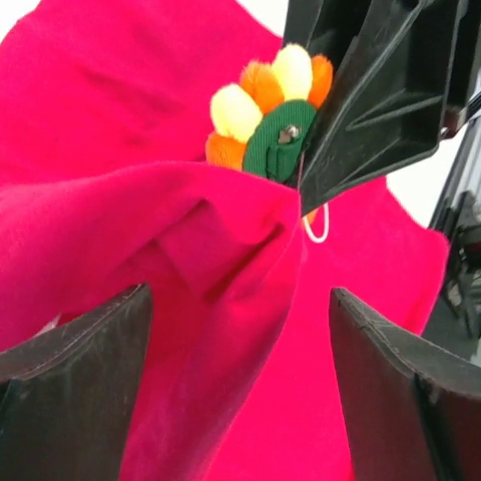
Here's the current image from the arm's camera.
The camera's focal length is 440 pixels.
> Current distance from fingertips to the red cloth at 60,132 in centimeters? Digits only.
19.8
